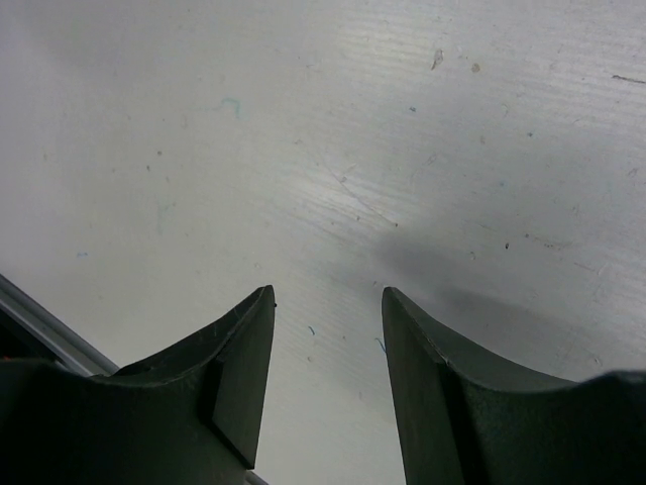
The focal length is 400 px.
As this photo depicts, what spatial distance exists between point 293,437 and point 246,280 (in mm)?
100

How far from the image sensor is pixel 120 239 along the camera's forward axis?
0.281 metres

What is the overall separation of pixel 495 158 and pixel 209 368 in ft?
0.416

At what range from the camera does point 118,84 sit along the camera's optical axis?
24.5 cm

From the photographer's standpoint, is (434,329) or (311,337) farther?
(311,337)

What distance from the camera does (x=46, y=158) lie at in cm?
30.5

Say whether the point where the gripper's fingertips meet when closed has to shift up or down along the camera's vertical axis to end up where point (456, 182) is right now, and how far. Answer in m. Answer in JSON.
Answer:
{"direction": "up", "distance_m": 0.044}

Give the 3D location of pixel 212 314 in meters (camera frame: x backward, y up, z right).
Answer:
(-0.250, -0.042, -0.075)

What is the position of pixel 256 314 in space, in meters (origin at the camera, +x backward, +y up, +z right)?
(-0.113, -0.019, -0.021)

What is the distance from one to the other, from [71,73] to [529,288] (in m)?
0.308

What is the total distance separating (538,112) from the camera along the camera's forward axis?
139 millimetres

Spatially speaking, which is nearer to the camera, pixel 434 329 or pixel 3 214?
pixel 434 329

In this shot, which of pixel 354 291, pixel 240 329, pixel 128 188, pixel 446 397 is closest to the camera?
pixel 446 397

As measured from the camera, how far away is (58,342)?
0.364 meters

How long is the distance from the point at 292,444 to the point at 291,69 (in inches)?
8.30

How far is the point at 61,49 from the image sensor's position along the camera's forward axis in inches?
10.42

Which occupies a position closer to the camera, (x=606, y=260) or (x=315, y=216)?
(x=606, y=260)

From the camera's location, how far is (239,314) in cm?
11.2

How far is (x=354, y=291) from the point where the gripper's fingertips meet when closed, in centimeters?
4.7

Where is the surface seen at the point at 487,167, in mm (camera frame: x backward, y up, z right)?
(-152, 31, 60)

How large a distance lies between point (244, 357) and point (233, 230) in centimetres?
13.6

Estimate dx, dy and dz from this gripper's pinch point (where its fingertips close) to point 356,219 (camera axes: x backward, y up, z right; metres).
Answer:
(-0.035, 0.031, 0.013)

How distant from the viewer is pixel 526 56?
137 millimetres

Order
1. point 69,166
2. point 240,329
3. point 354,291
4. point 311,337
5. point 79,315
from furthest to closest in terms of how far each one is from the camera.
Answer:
1. point 79,315
2. point 69,166
3. point 311,337
4. point 354,291
5. point 240,329

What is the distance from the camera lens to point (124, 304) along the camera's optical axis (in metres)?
0.297

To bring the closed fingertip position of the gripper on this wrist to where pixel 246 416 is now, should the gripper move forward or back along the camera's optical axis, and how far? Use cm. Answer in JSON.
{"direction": "back", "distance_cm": 4.7}

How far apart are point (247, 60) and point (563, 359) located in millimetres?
194
